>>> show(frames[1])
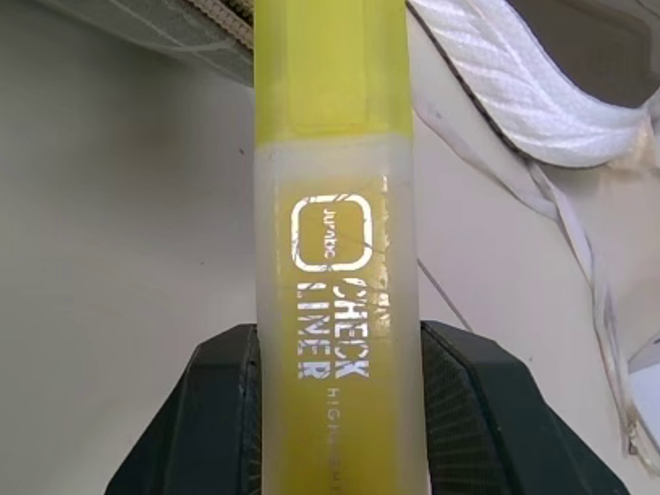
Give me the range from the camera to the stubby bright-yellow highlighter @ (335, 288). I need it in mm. 92
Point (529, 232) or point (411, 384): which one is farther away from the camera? point (529, 232)
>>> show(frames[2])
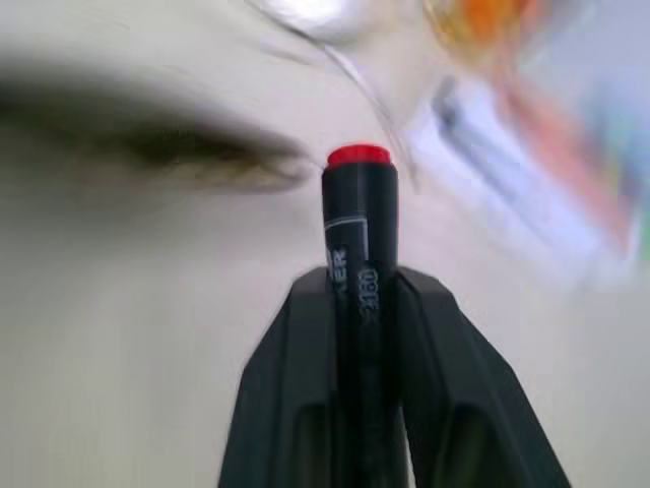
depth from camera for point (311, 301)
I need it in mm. 76
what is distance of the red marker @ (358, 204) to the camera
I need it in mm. 88
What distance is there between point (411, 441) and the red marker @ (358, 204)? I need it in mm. 47
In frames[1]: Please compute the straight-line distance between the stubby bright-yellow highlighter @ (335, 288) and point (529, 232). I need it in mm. 241
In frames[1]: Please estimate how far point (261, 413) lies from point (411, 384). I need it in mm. 21
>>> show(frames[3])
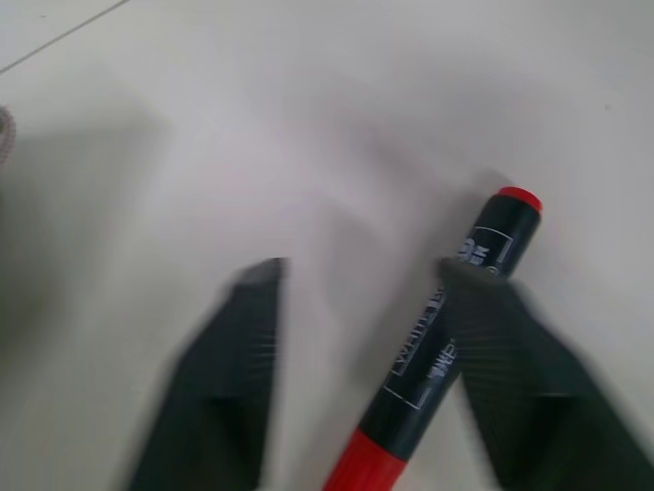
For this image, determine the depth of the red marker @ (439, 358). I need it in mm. 122
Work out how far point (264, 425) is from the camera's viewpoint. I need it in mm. 70
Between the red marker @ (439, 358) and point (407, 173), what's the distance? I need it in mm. 71
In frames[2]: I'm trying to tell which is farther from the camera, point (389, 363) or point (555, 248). point (555, 248)
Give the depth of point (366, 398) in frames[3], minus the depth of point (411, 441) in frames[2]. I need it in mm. 61
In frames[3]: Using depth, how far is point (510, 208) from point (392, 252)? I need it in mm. 42
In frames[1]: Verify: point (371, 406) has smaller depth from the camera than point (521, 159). Yes.
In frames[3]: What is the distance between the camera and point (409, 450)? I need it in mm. 119
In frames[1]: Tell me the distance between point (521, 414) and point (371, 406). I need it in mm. 23
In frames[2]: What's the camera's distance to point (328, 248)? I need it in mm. 91
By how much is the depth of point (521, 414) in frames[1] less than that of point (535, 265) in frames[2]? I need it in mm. 257
